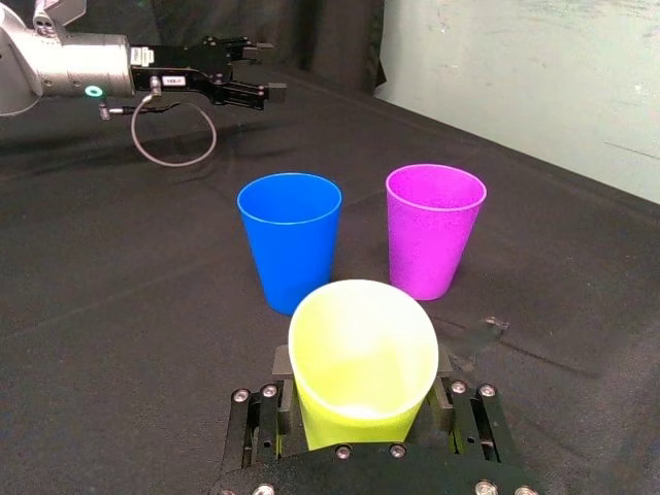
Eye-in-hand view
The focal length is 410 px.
sensor-to-purple cup at pixel x=433, y=230 distance - 25cm.
deeper of the blue cup at pixel x=290, y=240 and point x=268, y=47 - Point x=268, y=47.
depth at point x=128, y=157 - 49cm.
foreground pick, point x=208, y=266 vs point x=582, y=112 - Point x=208, y=266.
